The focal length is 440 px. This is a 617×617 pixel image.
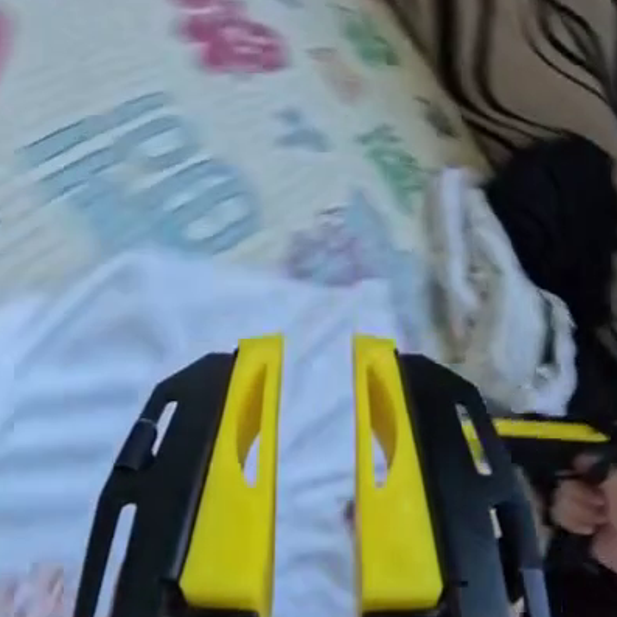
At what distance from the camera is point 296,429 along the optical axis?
375 mm

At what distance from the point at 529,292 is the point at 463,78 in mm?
450

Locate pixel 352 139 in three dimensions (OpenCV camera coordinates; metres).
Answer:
(0.054, -0.214, 0.530)

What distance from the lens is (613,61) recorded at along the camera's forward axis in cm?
58.8

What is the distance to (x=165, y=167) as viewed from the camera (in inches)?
14.22

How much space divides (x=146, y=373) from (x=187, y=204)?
0.15 meters

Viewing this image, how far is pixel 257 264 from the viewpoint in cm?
39.5

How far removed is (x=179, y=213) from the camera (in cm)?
35.9

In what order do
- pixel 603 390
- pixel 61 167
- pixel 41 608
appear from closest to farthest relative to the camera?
pixel 41 608 < pixel 61 167 < pixel 603 390

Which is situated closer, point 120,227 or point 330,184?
point 120,227

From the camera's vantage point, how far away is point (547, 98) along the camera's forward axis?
66.4 cm

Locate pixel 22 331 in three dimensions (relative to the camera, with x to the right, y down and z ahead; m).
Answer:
(-0.195, 0.014, 0.262)

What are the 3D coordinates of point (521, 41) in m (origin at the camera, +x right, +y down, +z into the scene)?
(0.372, -0.479, 0.641)

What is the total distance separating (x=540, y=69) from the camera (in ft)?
2.12

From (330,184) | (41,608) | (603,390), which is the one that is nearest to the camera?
(41,608)

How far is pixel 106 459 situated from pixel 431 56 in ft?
2.69

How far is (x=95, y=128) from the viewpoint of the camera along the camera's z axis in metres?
0.33

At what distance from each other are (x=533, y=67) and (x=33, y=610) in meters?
0.96

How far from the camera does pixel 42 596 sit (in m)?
0.22

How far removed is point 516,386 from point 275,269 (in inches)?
13.02

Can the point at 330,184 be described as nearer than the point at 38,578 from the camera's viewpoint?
No

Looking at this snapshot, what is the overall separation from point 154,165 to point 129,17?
7.17 inches

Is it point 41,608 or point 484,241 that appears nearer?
point 41,608
